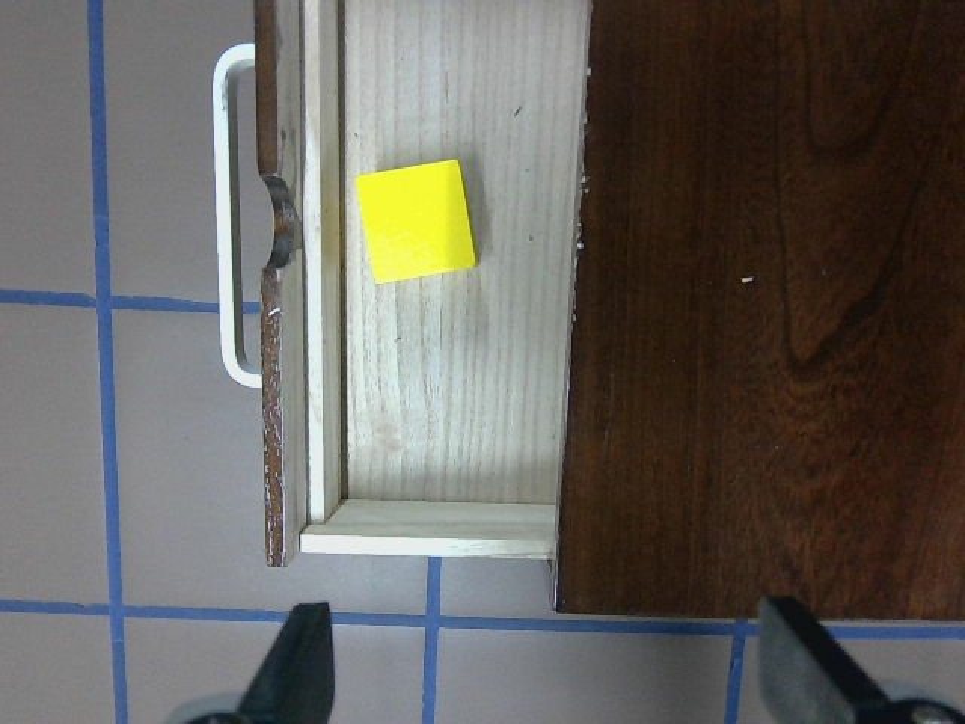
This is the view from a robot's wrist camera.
Operator: To slide the block at (416, 227) away from the white handle, which way do I push it, left or right, from the camera's view?
A. right
B. left
Robot: A
Operator: If the white handle were knocked directly away from the block at (416, 227), would it slide toward the right or left edge of the picture?
A. left
B. right
Robot: A
Operator: After rotating the image 180 degrees, would the block at (416, 227) be shown higher than the white handle?
A. yes
B. no
Robot: A
